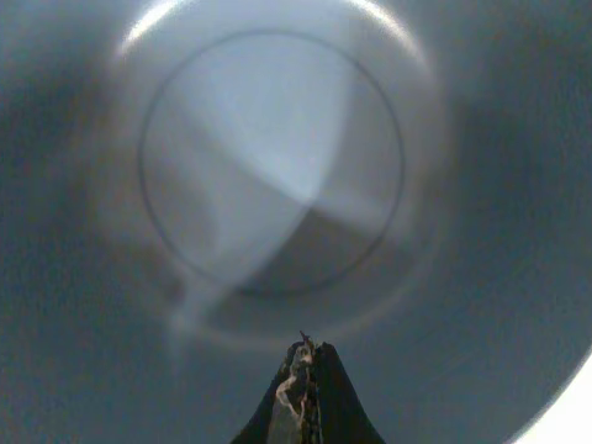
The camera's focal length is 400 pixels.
Depth estimate for the surface at 580,179, please. Use a full sentence. -> The depth of the surface at 580,179 is 10.1 cm.
Is the surface at 206,181 more in the foreground than the surface at 343,389? Answer yes or no. -> No
What distance is the surface at 218,25 from the camera at? Use a full sentence. -> The photo places the surface at 218,25 at a depth of 14.7 cm.
how far apart the surface at 396,43 and the surface at 218,25
Use a full sentence. -> Going straight from the surface at 396,43 to the surface at 218,25 covers 6.5 cm.
What's the range from the camera to the surface at 165,133? Use a full sentence. -> The distance between the lens and the surface at 165,133 is 15.1 cm.
Which one's nearer, the surface at 396,43 or the surface at 4,424? Use a full sentence. -> Measured from the camera, the closer of the surface at 396,43 and the surface at 4,424 is the surface at 4,424.
How far is the surface at 206,181 to the surface at 580,179? Use a full sentence. -> As the crow flies, the surface at 206,181 to the surface at 580,179 is 12.0 cm.
